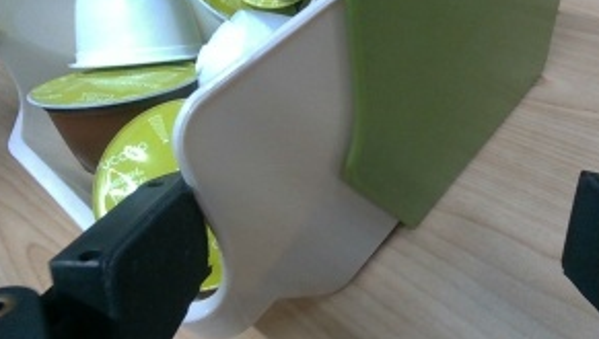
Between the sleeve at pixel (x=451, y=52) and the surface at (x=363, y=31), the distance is 5.0 cm.
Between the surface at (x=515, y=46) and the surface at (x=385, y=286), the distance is 11.3 cm.
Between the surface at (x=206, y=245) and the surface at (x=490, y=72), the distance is 13.5 cm.
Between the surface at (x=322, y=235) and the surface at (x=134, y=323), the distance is 7.9 cm.
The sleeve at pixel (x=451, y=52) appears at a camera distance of 14.1 cm.
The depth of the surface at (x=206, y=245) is 9.3 cm.
